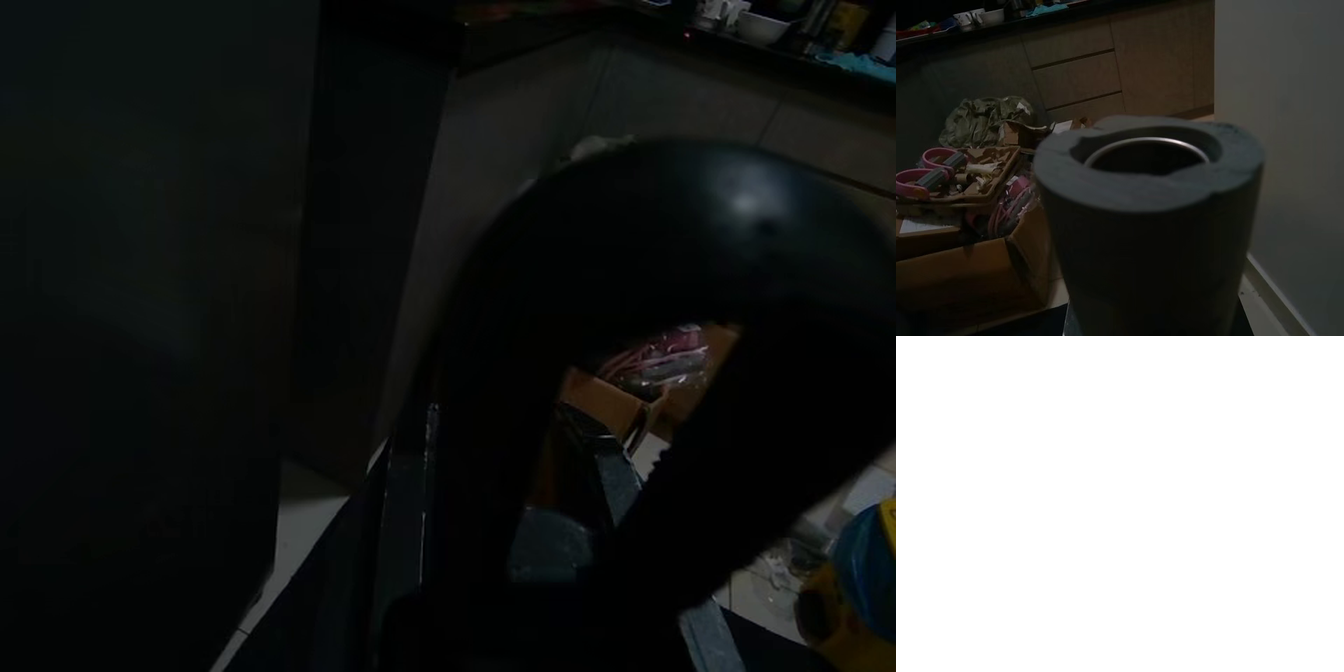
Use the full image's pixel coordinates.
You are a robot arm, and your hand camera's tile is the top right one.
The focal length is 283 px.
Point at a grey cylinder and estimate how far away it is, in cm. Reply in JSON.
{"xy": [1151, 223], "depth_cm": 5.2}
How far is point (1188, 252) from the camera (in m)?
0.056
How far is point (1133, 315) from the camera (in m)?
0.061
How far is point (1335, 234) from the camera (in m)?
0.476
